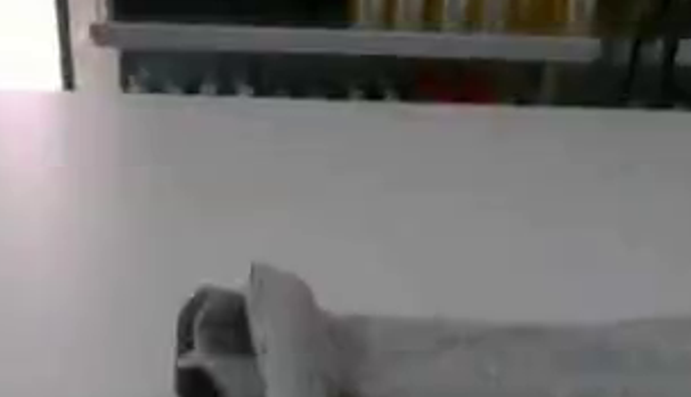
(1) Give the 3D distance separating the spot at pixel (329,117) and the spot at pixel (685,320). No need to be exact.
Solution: The distance is about 33 cm.
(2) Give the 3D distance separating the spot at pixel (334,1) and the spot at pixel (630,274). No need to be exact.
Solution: The distance is about 108 cm.
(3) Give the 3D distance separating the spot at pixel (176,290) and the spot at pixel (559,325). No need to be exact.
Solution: The distance is about 16 cm.
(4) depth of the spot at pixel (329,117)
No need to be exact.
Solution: Its depth is about 58 cm.
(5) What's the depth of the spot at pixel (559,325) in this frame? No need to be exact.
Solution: About 31 cm from the camera.
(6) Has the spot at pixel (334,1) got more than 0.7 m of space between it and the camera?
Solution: yes
